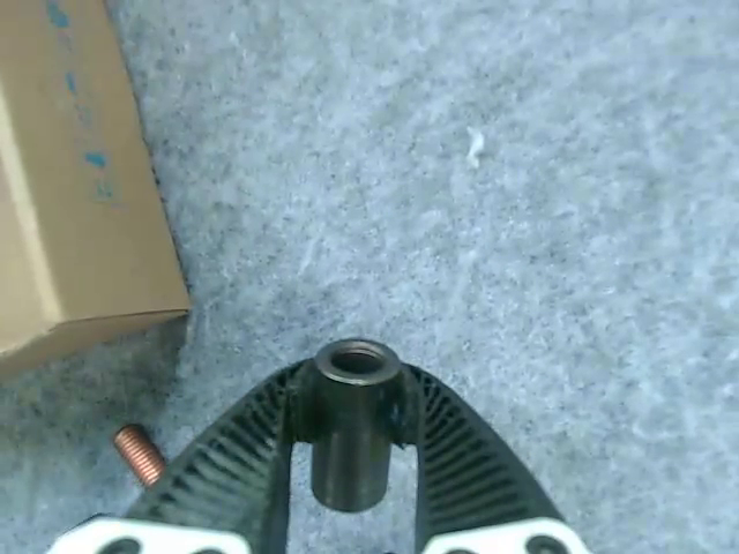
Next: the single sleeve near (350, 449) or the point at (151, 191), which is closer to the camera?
single sleeve near (350, 449)
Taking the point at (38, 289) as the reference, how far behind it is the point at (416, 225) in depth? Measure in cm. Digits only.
3
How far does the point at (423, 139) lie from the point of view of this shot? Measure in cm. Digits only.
15
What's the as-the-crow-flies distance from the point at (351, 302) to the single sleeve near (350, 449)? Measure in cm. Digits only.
5
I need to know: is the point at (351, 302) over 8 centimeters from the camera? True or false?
true
